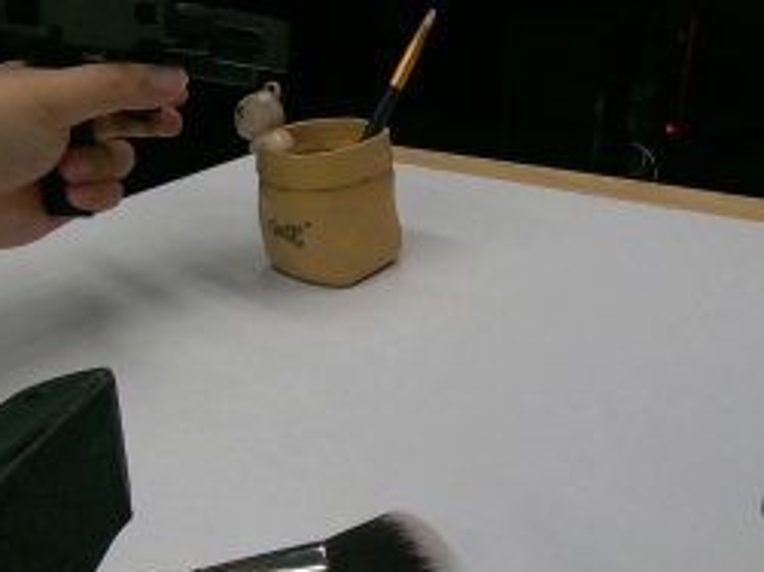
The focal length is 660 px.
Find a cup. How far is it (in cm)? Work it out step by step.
Location: (330, 220)
Edges: (259, 206), (392, 198)
Apparent size = √((392 − 259)² + (206 − 198)²) = 133 px
Real size ≈ 7.5 cm
Distance = focal length × real size ÷ apparent size = 660 × 7.5 ÷ 133 = 37.2 cm
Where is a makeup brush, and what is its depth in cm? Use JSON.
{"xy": [385, 555], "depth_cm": 19.2}
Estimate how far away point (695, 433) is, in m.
0.239
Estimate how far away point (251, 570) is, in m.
0.195
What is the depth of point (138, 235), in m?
0.477
